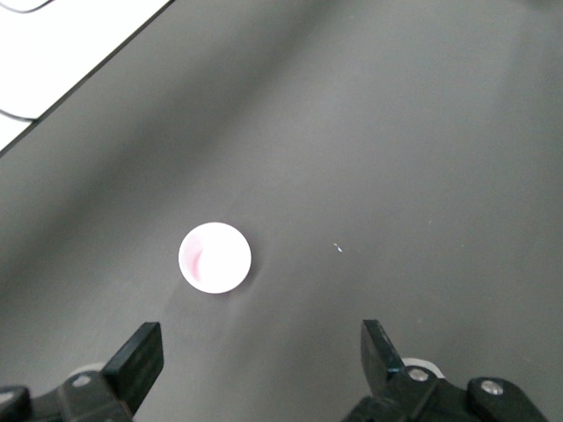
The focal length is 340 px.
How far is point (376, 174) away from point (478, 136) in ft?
0.770

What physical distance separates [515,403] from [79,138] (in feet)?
1.686

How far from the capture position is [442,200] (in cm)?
55.8

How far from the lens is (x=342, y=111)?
22.20 inches

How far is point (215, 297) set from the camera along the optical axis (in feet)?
1.418

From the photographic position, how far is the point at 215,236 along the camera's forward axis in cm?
42.5

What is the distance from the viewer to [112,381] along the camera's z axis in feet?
0.368

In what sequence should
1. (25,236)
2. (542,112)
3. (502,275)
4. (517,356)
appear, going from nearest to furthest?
(25,236) → (517,356) → (502,275) → (542,112)

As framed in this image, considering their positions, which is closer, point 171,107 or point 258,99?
point 171,107

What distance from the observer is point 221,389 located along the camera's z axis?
40.3cm

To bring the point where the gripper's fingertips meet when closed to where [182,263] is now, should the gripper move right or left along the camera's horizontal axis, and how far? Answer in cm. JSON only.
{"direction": "left", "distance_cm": 11.0}

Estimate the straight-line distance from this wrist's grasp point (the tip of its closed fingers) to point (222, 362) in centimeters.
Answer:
28.2

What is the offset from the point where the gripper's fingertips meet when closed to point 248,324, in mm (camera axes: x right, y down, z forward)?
(-35, 78, 268)

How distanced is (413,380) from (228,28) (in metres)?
0.593

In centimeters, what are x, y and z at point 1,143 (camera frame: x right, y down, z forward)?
(-35.6, -9.0, 42.6)

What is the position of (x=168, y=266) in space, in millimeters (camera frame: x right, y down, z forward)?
(-146, 66, 430)

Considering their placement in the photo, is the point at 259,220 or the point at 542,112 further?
the point at 542,112

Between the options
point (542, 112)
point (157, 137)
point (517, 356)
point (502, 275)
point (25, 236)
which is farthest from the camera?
point (542, 112)

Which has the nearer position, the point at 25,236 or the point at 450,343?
the point at 25,236

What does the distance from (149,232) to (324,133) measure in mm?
300

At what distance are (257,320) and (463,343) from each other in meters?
0.305

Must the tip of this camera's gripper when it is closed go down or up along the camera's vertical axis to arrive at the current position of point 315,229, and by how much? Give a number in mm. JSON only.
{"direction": "up", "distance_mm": 40}

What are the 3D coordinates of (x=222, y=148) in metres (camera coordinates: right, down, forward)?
(-0.090, -0.097, 0.494)

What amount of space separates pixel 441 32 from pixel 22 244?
31.12 inches

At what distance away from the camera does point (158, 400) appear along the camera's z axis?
1.263 ft

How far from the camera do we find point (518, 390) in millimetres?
97

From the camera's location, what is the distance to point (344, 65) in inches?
23.33
